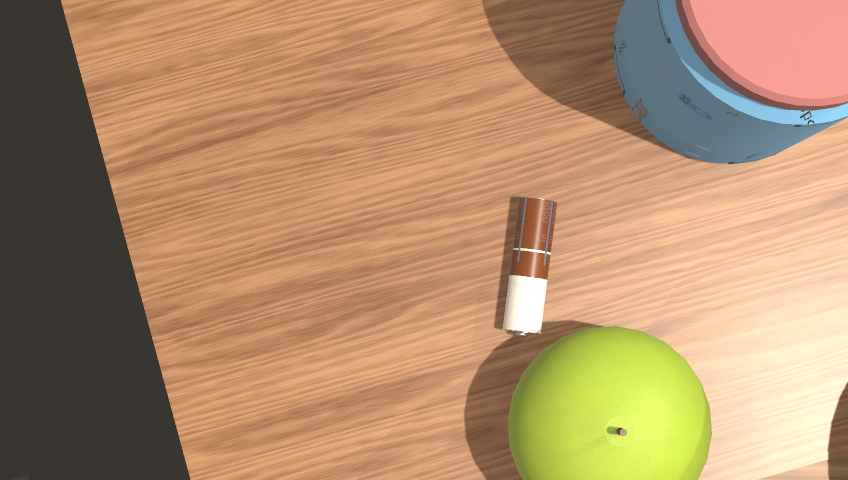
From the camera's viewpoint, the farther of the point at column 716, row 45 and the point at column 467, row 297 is the point at column 467, row 297.
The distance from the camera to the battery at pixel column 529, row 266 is 69.9 cm.
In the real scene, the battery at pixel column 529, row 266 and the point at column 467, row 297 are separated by 2.9 cm, point to point.
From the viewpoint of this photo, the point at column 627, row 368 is 65.0 cm away.
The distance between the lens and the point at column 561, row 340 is 67.2 cm.
